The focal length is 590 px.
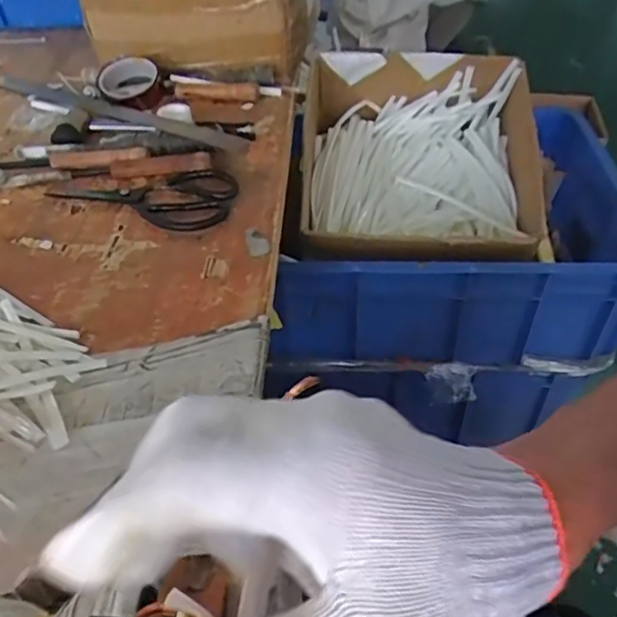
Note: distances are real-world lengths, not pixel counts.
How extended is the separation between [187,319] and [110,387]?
97 millimetres

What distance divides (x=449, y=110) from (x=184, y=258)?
0.633m

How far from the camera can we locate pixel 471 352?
0.854 m

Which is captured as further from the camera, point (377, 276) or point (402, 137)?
point (402, 137)

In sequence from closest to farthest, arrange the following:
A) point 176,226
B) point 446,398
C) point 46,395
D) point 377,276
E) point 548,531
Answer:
point 548,531 → point 46,395 → point 176,226 → point 377,276 → point 446,398

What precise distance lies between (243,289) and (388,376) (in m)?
0.364

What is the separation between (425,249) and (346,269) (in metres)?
0.111

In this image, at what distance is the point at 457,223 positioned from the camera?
89.8 cm

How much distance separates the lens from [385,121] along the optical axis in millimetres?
1046

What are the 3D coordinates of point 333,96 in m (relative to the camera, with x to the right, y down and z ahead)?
(0.045, -0.378, 1.049)

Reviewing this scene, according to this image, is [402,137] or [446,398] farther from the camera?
[402,137]

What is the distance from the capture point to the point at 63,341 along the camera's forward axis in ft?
1.739

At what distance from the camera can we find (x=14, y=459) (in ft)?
1.461

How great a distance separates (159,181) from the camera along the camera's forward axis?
0.742m

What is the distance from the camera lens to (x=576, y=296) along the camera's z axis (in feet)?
2.502

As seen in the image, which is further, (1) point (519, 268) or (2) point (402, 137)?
(2) point (402, 137)

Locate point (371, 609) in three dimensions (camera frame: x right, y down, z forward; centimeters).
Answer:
(1.8, 8.6, 16.9)

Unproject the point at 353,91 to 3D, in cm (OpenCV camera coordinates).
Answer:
(8.1, -39.2, 106.2)

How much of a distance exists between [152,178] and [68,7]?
2.272ft

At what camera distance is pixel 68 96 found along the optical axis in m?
0.983

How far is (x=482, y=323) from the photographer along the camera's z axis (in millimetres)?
811

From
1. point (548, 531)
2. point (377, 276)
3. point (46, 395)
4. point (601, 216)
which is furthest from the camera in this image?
point (601, 216)

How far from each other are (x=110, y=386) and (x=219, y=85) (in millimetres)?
603
